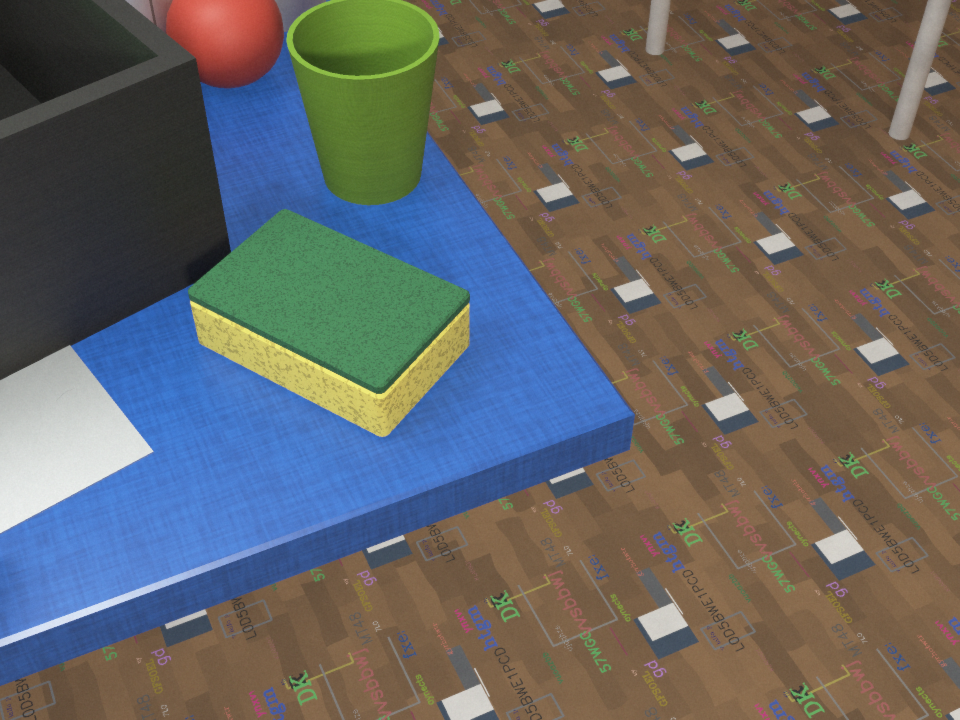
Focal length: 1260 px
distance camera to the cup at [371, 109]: 0.610 metres
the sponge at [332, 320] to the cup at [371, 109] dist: 0.118 metres
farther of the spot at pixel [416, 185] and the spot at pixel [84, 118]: the spot at pixel [416, 185]
